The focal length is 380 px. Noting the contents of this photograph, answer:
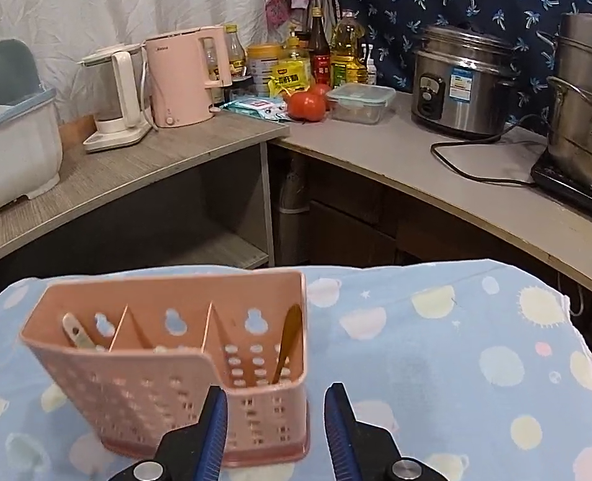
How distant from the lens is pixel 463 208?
0.566 m

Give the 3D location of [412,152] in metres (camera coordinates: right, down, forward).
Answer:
(0.239, -0.185, 0.755)

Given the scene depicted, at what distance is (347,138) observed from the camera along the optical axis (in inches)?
32.28

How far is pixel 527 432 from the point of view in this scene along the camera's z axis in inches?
10.45

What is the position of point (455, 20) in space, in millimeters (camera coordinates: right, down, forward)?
(475, -678, 952)

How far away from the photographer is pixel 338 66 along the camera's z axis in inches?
41.12

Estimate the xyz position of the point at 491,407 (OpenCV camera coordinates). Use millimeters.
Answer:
(179, 142, 292)

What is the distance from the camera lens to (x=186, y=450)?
79 millimetres

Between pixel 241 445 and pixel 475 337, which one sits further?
pixel 475 337

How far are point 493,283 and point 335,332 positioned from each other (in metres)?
0.205

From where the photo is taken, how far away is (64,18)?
678 millimetres

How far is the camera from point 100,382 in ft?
0.689

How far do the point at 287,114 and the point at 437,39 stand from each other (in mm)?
412

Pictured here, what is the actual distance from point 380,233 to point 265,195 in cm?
28.3

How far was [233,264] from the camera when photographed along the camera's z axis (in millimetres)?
980

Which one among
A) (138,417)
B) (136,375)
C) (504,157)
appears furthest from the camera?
(504,157)

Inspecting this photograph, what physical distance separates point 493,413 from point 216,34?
87.2 centimetres

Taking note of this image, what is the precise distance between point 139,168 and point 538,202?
0.725 m

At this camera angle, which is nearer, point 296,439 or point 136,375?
point 136,375

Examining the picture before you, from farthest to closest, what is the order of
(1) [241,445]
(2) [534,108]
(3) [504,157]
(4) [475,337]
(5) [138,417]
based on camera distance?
(2) [534,108] > (3) [504,157] > (4) [475,337] > (1) [241,445] > (5) [138,417]

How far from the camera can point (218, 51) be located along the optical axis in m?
0.800

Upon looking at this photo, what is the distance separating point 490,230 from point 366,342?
12.33 inches

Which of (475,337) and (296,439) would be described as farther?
(475,337)
